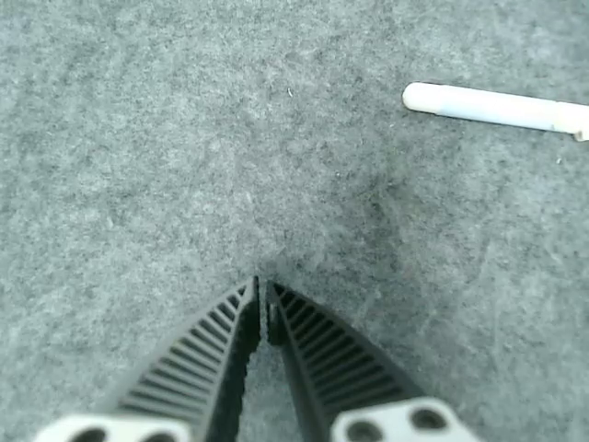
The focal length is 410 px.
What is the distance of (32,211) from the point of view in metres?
0.15

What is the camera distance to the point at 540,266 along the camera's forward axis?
164 millimetres

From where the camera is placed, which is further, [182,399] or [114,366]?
[114,366]

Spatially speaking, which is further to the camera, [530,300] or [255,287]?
[530,300]

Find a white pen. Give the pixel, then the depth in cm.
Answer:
[492, 105], 17.2 cm

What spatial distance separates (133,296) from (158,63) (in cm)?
9.6

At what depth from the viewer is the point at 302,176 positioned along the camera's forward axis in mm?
166

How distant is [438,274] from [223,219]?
0.09 meters

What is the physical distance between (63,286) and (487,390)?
15.6cm

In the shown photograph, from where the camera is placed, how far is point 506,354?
0.15 meters

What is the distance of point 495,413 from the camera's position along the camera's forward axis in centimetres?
14.8

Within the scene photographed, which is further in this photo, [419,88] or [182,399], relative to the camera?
[419,88]

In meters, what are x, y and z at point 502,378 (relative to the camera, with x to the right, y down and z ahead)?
(0.076, 0.057, 0.151)

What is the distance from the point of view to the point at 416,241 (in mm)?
162

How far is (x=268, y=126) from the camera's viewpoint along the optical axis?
170 millimetres

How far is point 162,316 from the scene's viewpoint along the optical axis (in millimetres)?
148

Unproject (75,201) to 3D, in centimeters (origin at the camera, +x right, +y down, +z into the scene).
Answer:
(-8.1, -0.8, 15.7)

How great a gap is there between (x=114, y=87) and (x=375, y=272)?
128 millimetres
